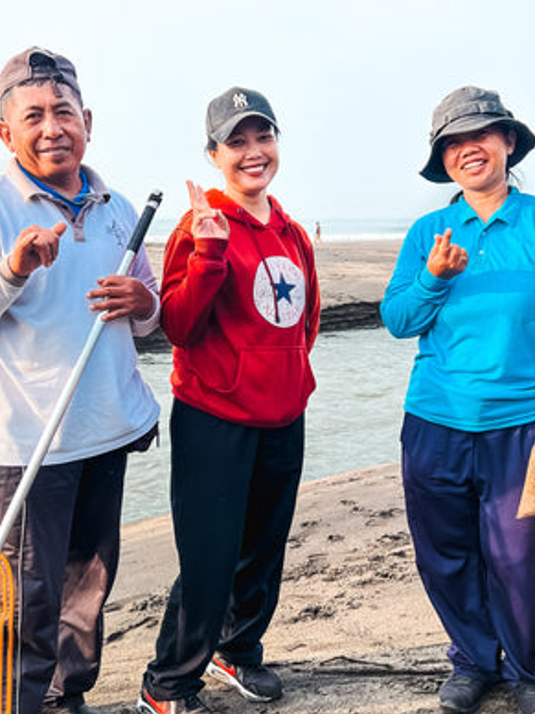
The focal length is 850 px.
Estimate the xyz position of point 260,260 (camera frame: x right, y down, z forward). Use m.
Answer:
(-0.02, -0.30, 2.65)

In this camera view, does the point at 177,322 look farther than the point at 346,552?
No

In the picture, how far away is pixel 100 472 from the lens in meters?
2.49

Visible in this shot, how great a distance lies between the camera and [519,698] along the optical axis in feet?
8.96

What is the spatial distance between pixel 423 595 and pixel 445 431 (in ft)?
5.07

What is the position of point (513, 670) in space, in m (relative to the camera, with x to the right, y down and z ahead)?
(0.82, 1.05, 2.82)

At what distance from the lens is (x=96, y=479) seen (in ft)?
8.17

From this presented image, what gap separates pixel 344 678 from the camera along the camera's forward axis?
309 cm

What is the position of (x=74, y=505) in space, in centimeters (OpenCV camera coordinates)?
(-55, 42, 242)

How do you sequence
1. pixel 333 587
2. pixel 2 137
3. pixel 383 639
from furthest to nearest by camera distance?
pixel 333 587
pixel 383 639
pixel 2 137

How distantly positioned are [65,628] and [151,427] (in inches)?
27.8

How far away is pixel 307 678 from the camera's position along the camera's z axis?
3105mm

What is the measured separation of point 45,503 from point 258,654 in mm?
1135

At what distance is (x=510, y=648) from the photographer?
2.78 meters

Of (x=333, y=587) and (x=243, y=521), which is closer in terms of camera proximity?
(x=243, y=521)

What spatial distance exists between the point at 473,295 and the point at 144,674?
5.71ft

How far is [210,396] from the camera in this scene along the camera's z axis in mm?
2595

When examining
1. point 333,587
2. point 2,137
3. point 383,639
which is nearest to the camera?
point 2,137

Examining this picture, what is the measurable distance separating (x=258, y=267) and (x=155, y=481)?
418 centimetres

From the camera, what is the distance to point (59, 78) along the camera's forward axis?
2350 millimetres

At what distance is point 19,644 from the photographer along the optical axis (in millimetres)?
2244

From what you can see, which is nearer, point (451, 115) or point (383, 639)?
point (451, 115)

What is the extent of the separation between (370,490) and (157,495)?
156 cm
